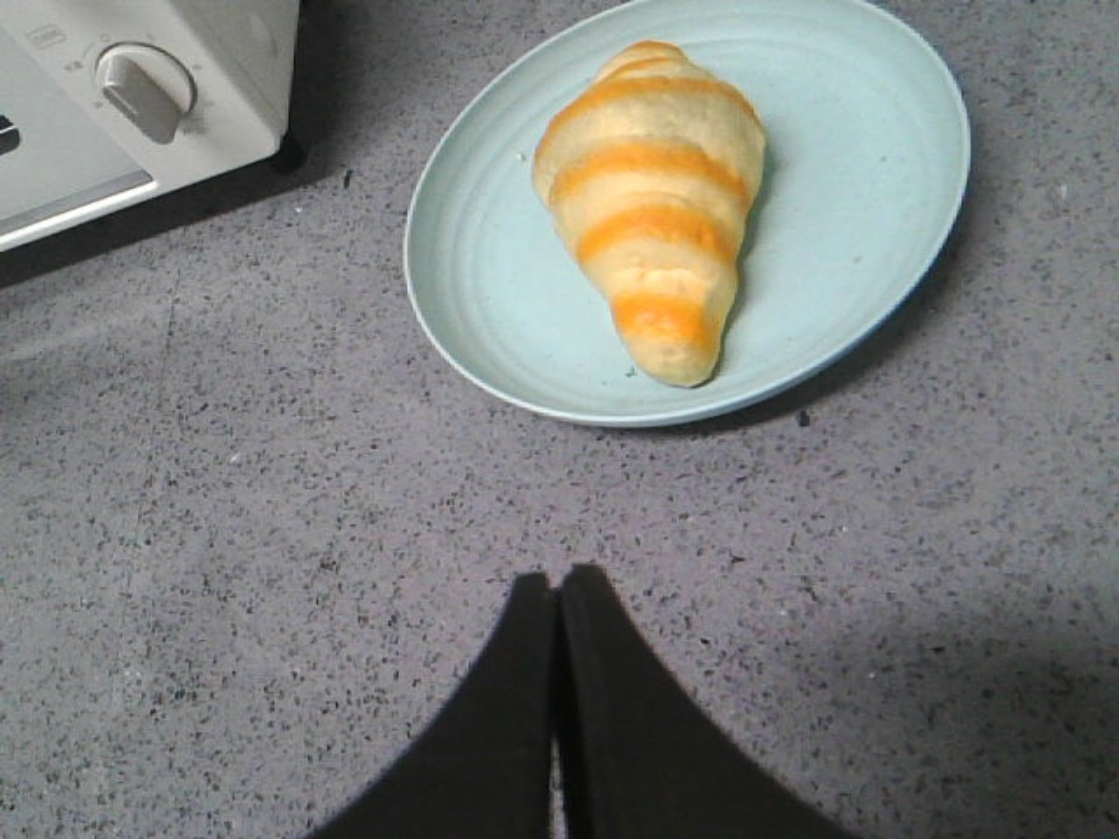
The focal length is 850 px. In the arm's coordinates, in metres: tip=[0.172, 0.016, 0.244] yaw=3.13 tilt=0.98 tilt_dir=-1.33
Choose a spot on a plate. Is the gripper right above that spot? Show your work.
Plate: pixel (857, 100)
Going straight down, the gripper lands at: (756, 782)
Error right in the picture: about 0.071 m
Error up in the picture: about 0.226 m
Picture right, in the arm's axes = (cos(yaw), sin(yaw)) = (cos(3.13), sin(3.13)) = (-1.000, 0.012)
Picture up, in the arm's axes = (-sin(yaw), cos(yaw)) = (-0.012, -1.000)
Move = error right * picture right + error up * picture up = 0.071 * (-1.000, 0.012) + 0.226 * (-0.012, -1.000) = (-0.074, -0.225) m
Goal = tip + move = (0.172, 0.016) + (-0.074, -0.225) = (0.098, -0.209) m
Distance to move = sqrt((-0.074)^2 + (-0.225)^2) = 0.237 m
Lined up (within 0.02 m)? 0.237 >= 0.02, so no
